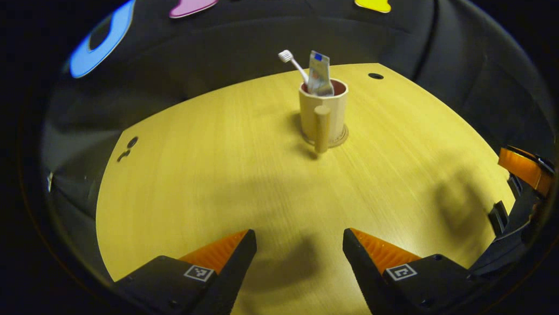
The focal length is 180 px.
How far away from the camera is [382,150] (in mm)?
265

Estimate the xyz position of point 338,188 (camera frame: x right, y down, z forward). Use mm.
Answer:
(84, 51, 237)

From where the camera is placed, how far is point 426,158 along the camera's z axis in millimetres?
236

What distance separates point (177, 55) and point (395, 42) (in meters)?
0.731

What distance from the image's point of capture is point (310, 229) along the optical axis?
205 millimetres

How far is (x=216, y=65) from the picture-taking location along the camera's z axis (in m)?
0.409

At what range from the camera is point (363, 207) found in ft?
0.687

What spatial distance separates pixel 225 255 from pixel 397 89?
57.4 centimetres

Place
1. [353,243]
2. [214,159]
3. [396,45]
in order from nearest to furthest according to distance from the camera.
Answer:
[353,243]
[214,159]
[396,45]

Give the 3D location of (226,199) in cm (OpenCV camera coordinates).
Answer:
(-8.4, 7.3, 25.3)

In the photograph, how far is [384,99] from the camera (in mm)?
363

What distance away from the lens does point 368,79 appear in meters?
0.437

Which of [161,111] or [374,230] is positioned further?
[161,111]

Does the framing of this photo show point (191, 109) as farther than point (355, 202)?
Yes

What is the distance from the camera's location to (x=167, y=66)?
346 mm

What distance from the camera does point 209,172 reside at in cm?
29.3

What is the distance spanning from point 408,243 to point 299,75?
55.3cm

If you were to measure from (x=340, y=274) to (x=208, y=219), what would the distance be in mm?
205

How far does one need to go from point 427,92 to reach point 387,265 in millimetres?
623

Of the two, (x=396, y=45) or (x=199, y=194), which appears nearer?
(x=199, y=194)

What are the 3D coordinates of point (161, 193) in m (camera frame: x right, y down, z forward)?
(-0.236, 0.078, 0.278)

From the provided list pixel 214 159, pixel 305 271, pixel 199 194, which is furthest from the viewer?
pixel 214 159

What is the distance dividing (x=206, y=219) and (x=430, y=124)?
51.9 centimetres
